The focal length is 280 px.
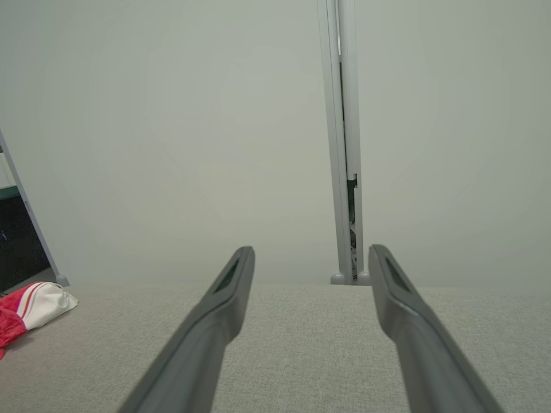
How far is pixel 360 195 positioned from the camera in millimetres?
658

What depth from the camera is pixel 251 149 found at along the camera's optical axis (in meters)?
0.697

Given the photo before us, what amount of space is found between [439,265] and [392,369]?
47.3 cm

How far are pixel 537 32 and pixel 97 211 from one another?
114.3 cm

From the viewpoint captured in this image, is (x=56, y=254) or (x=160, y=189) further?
(x=56, y=254)

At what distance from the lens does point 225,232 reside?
30.98 inches

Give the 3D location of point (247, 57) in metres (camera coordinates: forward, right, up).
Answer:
(0.635, -0.060, 0.332)

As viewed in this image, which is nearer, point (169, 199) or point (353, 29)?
point (353, 29)

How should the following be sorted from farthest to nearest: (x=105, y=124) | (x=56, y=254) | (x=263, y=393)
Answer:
1. (x=56, y=254)
2. (x=105, y=124)
3. (x=263, y=393)

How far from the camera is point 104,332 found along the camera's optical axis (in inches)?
16.35

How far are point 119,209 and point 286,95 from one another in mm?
579

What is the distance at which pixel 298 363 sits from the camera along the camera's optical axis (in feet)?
0.983

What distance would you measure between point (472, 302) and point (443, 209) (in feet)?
0.992

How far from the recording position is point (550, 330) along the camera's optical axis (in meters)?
0.287

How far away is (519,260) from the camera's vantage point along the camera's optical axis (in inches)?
23.25

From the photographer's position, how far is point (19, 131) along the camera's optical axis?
86.7cm

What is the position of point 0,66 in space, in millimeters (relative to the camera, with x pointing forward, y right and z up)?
(817, -755, 386)

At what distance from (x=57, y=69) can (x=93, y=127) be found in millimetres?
167

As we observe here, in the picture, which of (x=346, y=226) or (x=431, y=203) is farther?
(x=346, y=226)

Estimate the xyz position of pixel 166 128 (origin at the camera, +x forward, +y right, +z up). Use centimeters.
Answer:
(74.1, -27.1, 19.5)

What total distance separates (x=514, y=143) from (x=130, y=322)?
767 mm

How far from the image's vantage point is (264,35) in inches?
24.07

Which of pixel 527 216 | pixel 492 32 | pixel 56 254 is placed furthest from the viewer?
pixel 56 254
